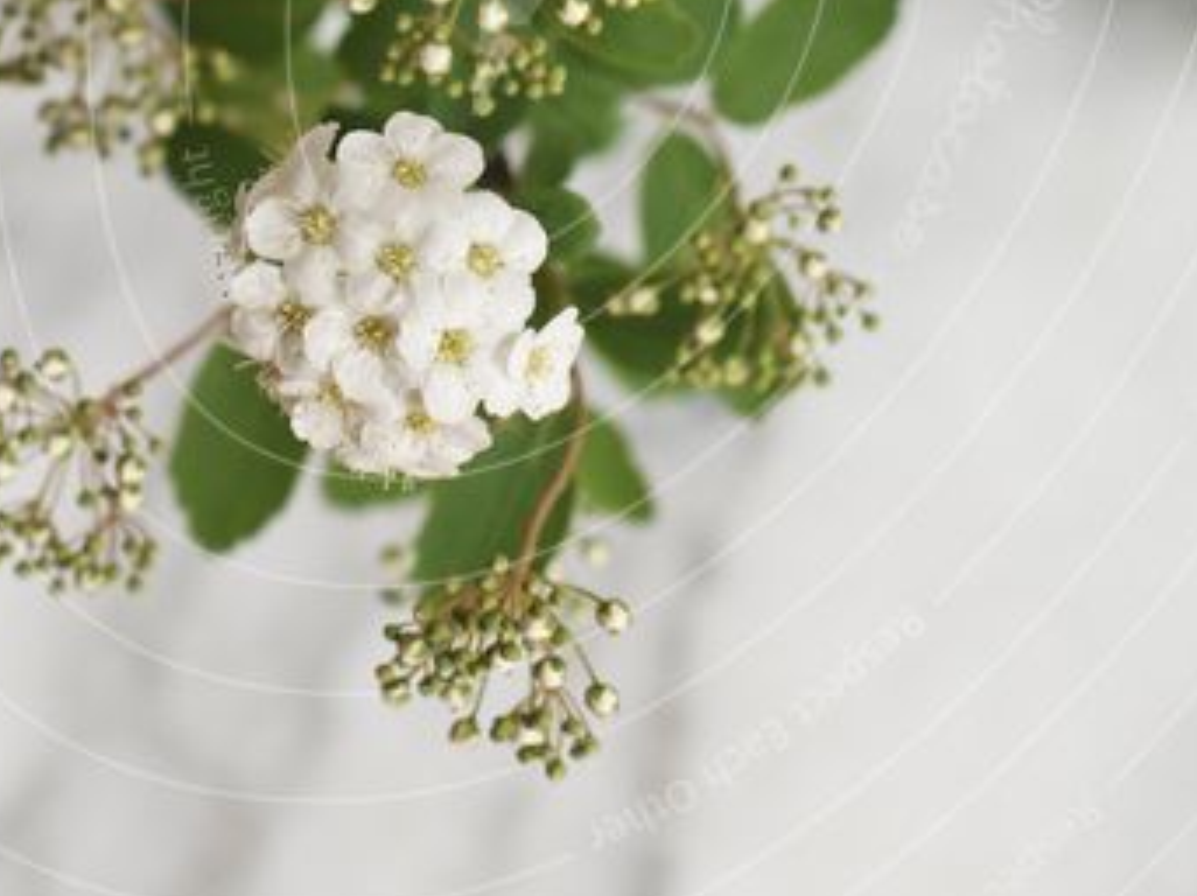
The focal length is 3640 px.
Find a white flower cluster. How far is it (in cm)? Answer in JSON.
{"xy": [397, 299], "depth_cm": 36.8}
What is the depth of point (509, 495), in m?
0.42
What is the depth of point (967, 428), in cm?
49.7
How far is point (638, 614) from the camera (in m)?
0.49
